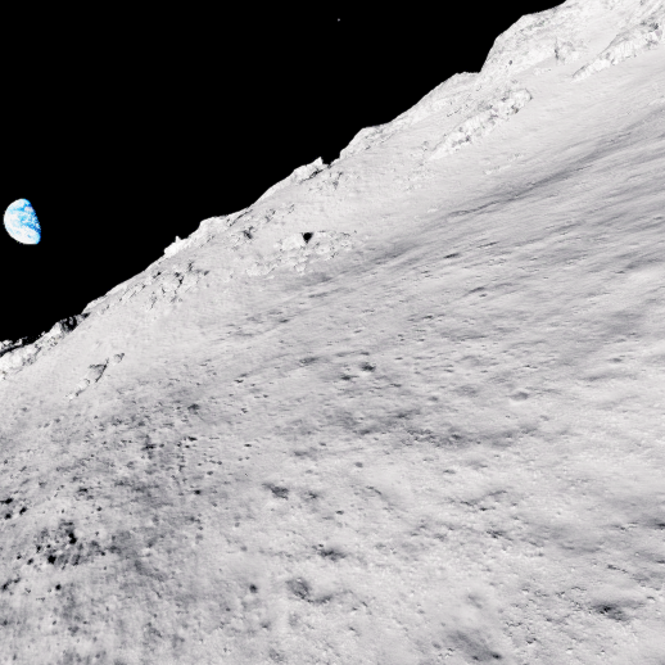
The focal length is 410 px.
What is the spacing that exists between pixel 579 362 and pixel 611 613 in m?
6.74

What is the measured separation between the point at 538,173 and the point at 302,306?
20498mm

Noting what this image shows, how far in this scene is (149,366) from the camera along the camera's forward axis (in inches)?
1308

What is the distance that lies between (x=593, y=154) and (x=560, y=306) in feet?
69.2

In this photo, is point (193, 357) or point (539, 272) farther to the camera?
point (193, 357)

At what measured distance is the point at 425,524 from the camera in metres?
9.51

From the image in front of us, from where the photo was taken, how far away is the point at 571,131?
114 feet

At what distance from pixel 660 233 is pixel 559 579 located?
1353 cm

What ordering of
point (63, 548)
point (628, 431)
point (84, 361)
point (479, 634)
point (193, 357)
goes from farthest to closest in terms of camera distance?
1. point (84, 361)
2. point (193, 357)
3. point (63, 548)
4. point (628, 431)
5. point (479, 634)

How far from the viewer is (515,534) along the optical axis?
835 centimetres

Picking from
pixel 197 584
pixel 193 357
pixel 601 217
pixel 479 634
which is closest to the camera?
pixel 479 634

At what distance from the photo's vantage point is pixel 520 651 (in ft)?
21.7

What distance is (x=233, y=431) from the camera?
673 inches

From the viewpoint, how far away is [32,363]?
50.7 meters

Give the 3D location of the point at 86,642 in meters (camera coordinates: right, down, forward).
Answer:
(-6.36, 8.05, 10.83)

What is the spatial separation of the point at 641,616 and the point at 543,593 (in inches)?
57.4

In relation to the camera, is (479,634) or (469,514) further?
(469,514)

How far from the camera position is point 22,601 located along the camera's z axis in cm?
1335

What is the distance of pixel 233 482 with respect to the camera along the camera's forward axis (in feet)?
46.6

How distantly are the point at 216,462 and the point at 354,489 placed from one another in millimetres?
6562

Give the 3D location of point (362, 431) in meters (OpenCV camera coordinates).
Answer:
(1.02, 3.29, 13.47)

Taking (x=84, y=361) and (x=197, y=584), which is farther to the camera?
(x=84, y=361)

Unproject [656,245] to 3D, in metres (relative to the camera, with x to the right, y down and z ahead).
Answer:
(11.49, -3.07, 14.06)
